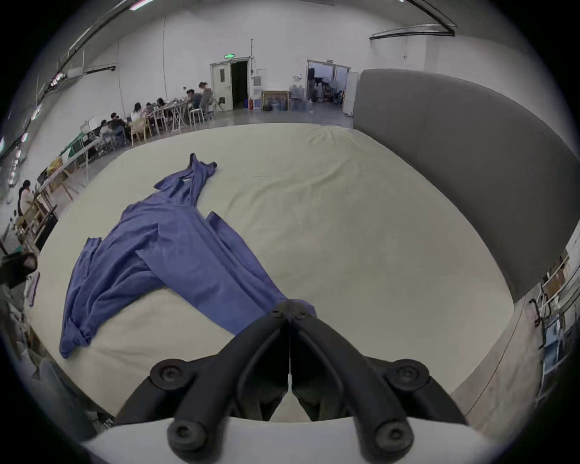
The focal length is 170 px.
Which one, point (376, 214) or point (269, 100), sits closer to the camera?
point (376, 214)

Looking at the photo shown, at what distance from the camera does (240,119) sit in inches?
158.01

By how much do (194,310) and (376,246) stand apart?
350 millimetres

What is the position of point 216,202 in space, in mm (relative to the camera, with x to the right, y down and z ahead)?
(-182, -75, 398)

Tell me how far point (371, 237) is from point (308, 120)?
488.8 cm

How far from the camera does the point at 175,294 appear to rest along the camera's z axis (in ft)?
0.75

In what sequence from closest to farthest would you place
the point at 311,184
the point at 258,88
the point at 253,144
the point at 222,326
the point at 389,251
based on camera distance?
the point at 222,326 → the point at 389,251 → the point at 311,184 → the point at 253,144 → the point at 258,88

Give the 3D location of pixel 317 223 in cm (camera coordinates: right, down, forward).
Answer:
(5.7, -1.8, 35.8)

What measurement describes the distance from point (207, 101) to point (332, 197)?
551.2 centimetres

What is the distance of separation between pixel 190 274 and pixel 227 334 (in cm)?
11.5

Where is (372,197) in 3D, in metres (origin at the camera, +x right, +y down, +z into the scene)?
(0.236, -0.100, 0.445)

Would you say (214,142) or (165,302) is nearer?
(165,302)

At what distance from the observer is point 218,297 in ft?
0.76

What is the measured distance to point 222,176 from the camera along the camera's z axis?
0.49 meters

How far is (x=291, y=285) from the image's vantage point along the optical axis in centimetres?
26.2

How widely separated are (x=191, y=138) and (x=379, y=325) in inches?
48.70

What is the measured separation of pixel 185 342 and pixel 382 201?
0.54 metres

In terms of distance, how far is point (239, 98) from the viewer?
539.8 centimetres

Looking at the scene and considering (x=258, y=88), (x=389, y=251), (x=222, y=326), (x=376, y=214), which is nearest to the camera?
(x=222, y=326)

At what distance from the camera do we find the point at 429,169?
22.19 inches

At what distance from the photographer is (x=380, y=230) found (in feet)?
1.16

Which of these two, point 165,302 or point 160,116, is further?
point 160,116

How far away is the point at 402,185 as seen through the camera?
1.698 ft
